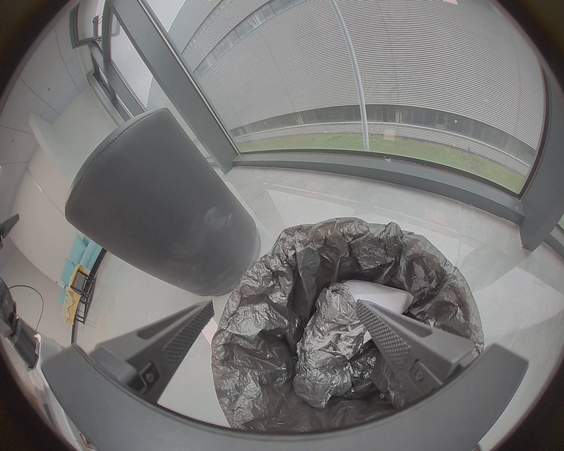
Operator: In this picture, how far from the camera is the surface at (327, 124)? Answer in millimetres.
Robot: 471 mm.
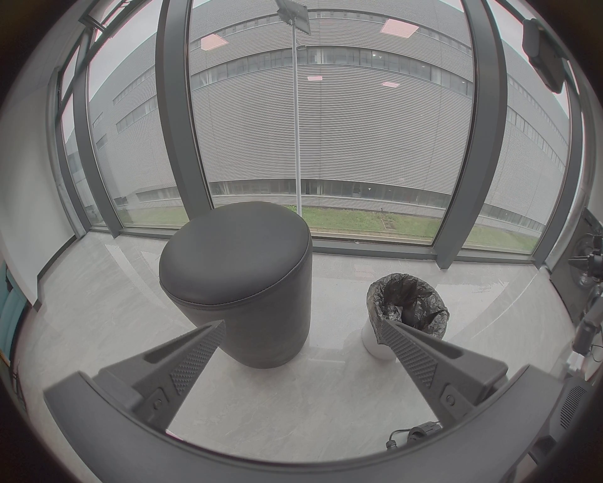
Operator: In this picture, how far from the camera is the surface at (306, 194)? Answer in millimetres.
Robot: 814 mm.
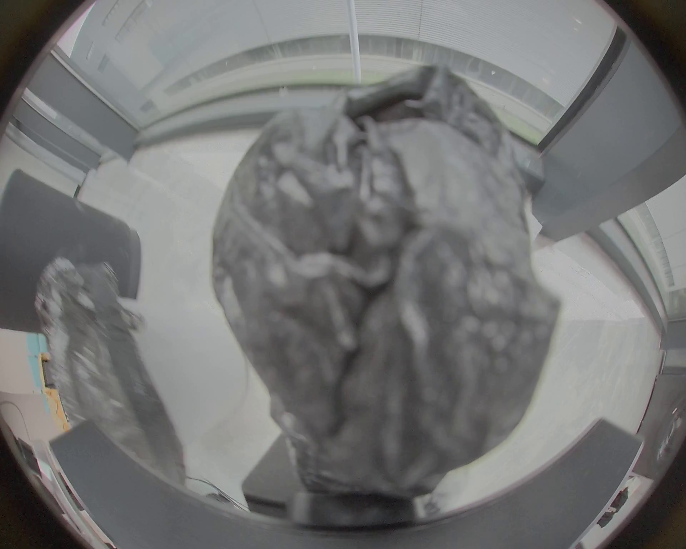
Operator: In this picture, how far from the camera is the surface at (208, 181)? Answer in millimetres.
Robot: 300 mm.
